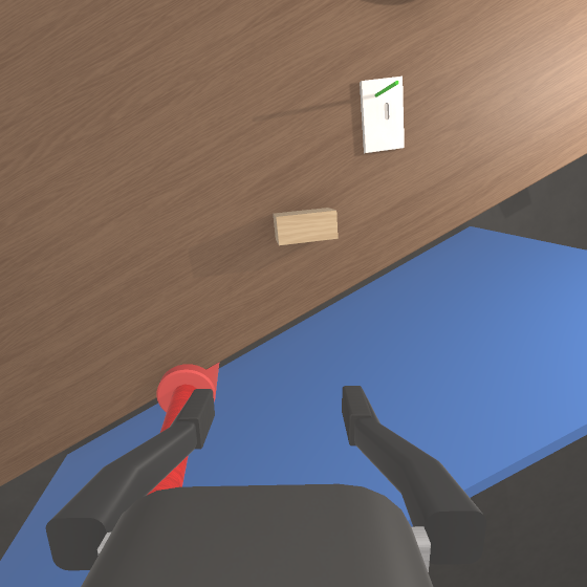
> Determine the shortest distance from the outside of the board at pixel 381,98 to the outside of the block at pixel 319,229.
89 millimeters
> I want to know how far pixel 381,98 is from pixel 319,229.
193 millimeters
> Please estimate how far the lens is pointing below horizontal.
70 degrees
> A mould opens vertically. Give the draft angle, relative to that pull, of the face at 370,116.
90 degrees
